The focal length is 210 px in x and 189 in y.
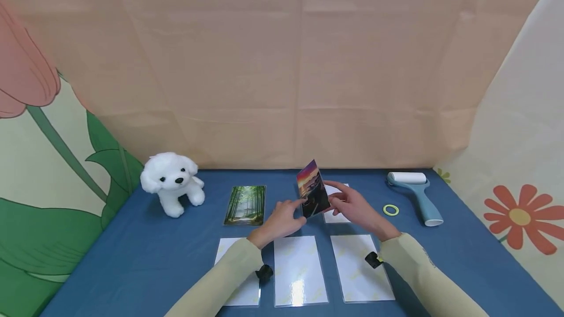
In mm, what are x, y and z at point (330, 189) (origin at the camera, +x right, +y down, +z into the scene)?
(111, 86, 514)

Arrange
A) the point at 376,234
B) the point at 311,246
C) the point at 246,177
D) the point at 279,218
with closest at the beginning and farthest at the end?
the point at 376,234 < the point at 279,218 < the point at 311,246 < the point at 246,177

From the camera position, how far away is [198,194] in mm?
605

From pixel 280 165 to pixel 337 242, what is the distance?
0.298 m

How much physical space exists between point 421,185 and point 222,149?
618 mm

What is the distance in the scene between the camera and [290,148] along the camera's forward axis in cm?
63.6

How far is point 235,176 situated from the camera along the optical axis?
2.308 ft

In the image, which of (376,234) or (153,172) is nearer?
(376,234)

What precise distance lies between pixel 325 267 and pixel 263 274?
142mm

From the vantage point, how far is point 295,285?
441mm

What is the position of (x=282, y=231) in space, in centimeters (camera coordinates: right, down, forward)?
(-0.7, 17.3, 44.5)

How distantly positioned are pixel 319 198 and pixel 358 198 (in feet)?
0.369

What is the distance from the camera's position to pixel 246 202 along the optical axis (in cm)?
62.2

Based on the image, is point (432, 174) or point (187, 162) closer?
point (187, 162)

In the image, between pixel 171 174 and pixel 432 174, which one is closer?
pixel 171 174

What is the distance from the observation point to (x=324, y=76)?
0.485 metres

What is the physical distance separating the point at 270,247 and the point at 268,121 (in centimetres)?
36.1

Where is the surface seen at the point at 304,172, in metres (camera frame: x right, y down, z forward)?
(0.054, 0.045, 0.603)

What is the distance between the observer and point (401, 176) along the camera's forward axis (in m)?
0.659

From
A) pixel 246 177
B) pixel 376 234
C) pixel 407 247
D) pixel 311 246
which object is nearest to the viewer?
pixel 407 247

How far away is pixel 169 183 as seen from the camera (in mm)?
489

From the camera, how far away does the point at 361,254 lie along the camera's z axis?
19.55 inches

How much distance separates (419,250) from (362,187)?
0.343m
